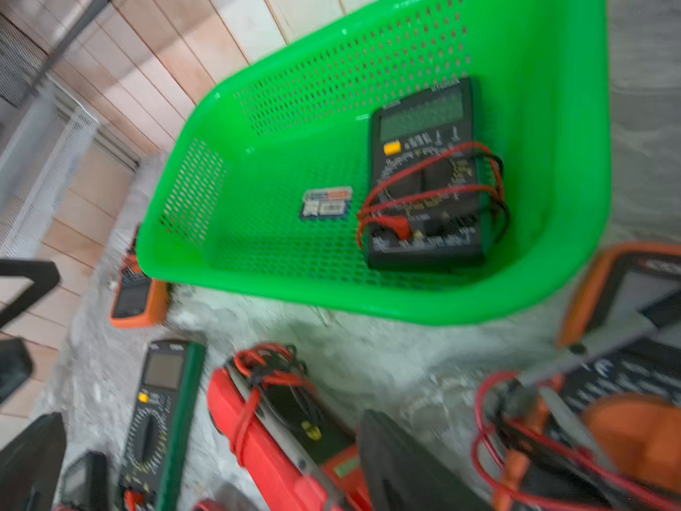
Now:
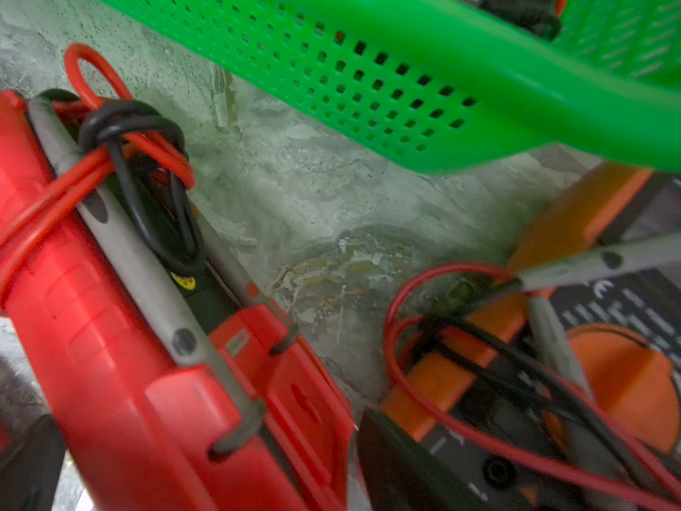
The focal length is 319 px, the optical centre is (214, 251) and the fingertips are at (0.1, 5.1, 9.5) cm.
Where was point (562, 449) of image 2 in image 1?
[606, 500]
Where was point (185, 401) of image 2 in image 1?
[307, 492]
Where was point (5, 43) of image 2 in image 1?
[214, 320]
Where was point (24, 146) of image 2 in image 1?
[233, 392]
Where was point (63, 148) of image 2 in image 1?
[245, 389]
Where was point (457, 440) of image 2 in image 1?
out of view
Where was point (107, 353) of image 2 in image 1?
[279, 476]
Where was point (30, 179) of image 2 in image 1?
[237, 405]
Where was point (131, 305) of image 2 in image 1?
[281, 451]
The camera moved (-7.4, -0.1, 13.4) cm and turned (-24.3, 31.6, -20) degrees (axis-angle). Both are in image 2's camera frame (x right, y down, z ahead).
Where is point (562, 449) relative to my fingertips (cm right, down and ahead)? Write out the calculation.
Match in image 1: (606, 500)
Lens distortion: small
Corrected for the turn = (606, 500) rotated by (24.3, -31.6, 20) degrees = (255, 335)
Disparity in x = 255 - 562 = -307 px
Pixels from centre = 255 - 214 = 41 px
Depth = (focal length · move right - pixels from centre · move ahead) / disparity = (319 · (-7.4) - 41 · 13.4) / (-307) = (-2360.6 - 549.4) / (-307) = -2910 / (-307) = 9.5 cm
Right of the camera ≈ 10.4 cm
Down from the camera ≈ 5.5 cm
Offset = (right, down, depth) - fingertips = (10.4, 5.5, 9.5) - (0.1, 5.1, 9.5) = (10.3, 0.4, 0.0) cm
Would closing now pinch that exact spot? no
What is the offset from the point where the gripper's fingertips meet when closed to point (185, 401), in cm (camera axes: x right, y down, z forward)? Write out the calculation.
Match in image 1: (307, 492)
Lens distortion: small, but non-square pixels can throw off triangulation
Estimated depth ≈ 7.1 cm
Right of the camera ≈ -0.6 cm
Down from the camera ≈ 3.1 cm
Offset = (right, down, depth) - fingertips = (-0.6, 3.1, 7.1) - (0.1, 5.1, 9.5) = (-0.7, -2.0, -2.4) cm
Would closing now pinch that exact spot? no
